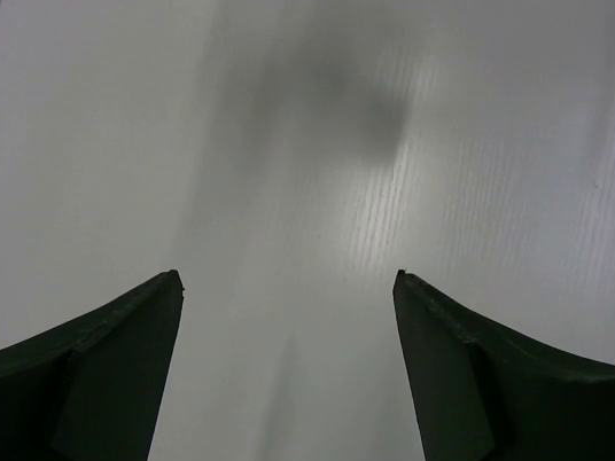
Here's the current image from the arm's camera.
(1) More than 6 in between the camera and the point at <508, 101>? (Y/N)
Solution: Y
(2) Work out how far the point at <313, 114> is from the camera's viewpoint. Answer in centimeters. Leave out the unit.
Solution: 37.6
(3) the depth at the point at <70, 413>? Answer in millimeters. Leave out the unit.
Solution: 81
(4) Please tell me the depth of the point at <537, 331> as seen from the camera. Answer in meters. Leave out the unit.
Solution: 0.321
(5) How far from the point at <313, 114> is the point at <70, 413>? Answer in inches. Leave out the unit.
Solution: 12.8
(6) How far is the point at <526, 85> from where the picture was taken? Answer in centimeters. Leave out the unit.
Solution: 35.1
